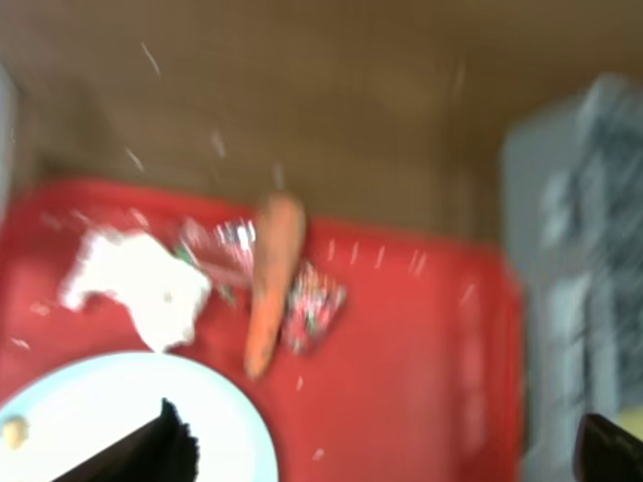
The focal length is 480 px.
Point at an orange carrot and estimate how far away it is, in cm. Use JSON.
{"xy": [281, 217], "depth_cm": 33.9}
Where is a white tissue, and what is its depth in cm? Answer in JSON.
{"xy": [128, 269], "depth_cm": 30.5}
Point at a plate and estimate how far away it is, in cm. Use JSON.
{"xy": [92, 401], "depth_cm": 30.7}
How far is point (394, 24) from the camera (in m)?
0.465
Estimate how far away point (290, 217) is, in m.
0.341
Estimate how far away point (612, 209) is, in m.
0.496
